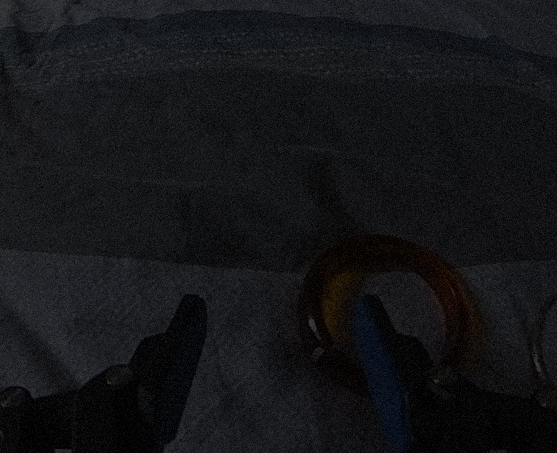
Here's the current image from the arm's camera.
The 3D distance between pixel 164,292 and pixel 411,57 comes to 25.8 centimetres.
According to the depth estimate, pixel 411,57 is 27.1 centimetres from the camera.
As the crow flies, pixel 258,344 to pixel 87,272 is 8.0 centimetres.
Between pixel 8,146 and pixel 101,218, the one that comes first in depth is pixel 101,218.
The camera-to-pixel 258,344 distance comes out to 14.1 centimetres.
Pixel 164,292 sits 14.9 centimetres from the camera.
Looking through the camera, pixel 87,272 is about 15.0 centimetres away.
